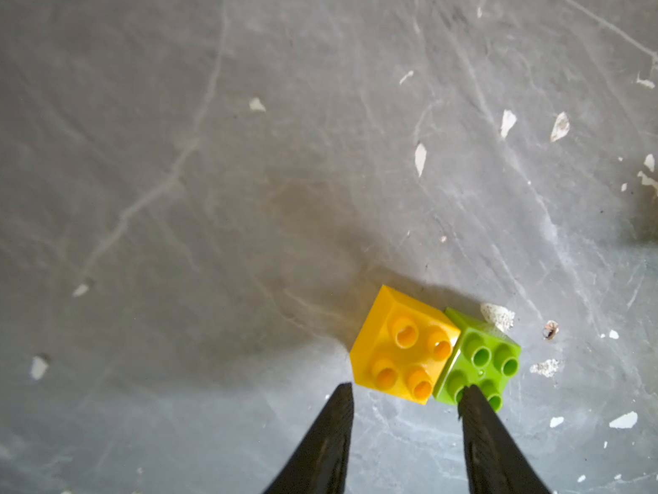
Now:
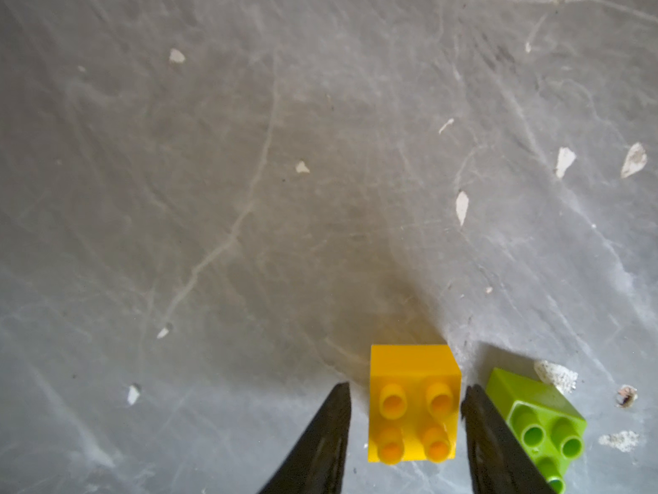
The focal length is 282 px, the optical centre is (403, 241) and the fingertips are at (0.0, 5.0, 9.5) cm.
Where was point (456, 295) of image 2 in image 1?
[414, 244]
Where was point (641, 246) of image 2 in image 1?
[563, 202]
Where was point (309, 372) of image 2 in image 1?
[267, 326]
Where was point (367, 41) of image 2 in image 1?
out of view
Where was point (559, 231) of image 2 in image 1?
[502, 186]
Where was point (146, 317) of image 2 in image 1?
[55, 272]
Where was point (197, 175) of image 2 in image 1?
[124, 102]
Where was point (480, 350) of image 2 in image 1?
[435, 295]
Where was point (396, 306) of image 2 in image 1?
[357, 255]
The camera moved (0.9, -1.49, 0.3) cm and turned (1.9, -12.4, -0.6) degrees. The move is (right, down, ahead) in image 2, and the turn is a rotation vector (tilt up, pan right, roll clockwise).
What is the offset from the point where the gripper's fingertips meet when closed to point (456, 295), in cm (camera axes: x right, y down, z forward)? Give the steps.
In image 1: (414, 244)
Lens distortion: small, but non-square pixels can throw off triangulation
Depth: about 11.3 cm
Right of the camera: about 2.1 cm
Down from the camera: about 2.0 cm
From the fingertips = (right, down, depth) - fingertips = (2.1, 2.0, 11.3) - (0.0, 5.0, 9.5) = (2.1, -3.0, 1.8) cm
Between the fingers? no
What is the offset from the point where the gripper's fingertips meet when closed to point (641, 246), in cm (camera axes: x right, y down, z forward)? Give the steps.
In image 1: (563, 202)
Lens distortion: small, but non-square pixels can throw off triangulation
Depth: about 11.8 cm
Right of the camera = (x - centre x) * depth / focal length = (641 - 403) * 11.8 / 282 = 10.0 cm
Down from the camera = (y - centre y) * depth / focal length = (246 - 241) * 11.8 / 282 = 0.2 cm
From the fingertips = (right, down, depth) - fingertips = (10.0, 0.2, 11.8) - (0.0, 5.0, 9.5) = (10.0, -4.8, 2.3) cm
Between the fingers? no
